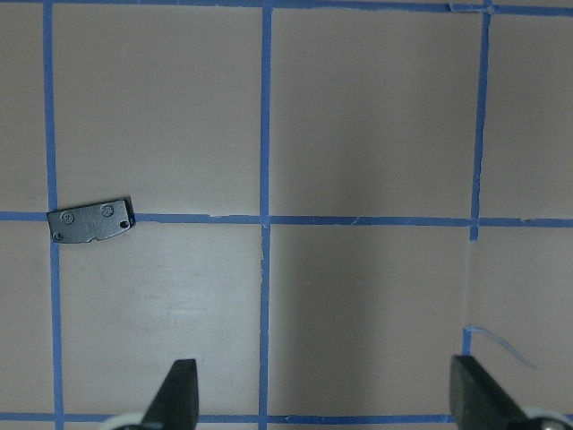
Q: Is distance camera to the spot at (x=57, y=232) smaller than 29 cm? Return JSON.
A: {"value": false}
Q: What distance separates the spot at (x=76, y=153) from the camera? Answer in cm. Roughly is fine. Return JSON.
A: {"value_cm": 46}
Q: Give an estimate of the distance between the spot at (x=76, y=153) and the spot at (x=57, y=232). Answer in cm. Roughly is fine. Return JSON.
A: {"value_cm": 9}
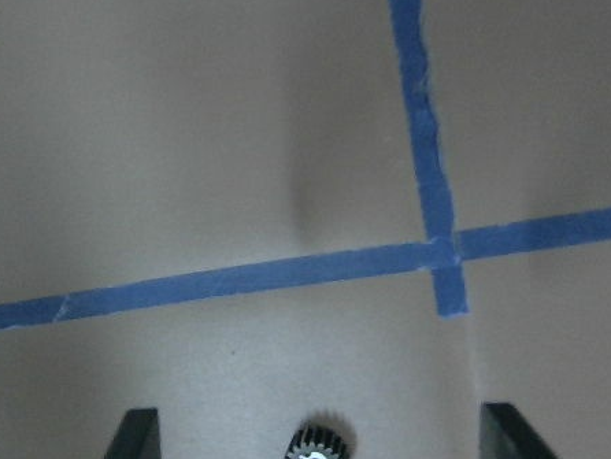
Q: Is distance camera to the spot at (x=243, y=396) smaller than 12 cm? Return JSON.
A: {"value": false}
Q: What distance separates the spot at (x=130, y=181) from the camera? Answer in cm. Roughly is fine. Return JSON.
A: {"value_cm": 22}
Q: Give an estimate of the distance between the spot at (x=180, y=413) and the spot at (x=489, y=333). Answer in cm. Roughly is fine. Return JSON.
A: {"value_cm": 11}
